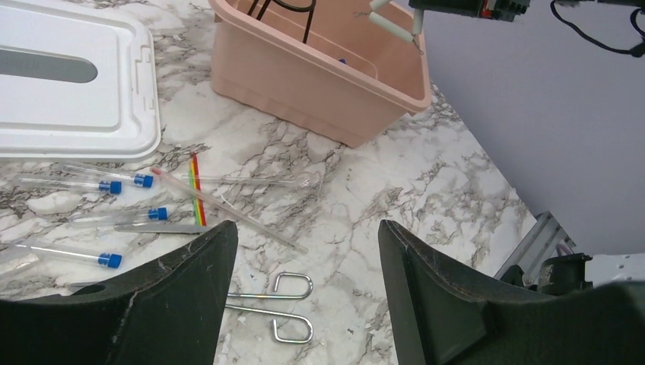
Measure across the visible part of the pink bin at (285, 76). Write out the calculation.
Real span ≈ 29.1 cm
Edge pixels: (211, 73), (427, 73)
Span in the image = 427 - 211 = 216 px
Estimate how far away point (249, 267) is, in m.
0.372
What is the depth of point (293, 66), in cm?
38.4
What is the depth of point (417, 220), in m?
0.528
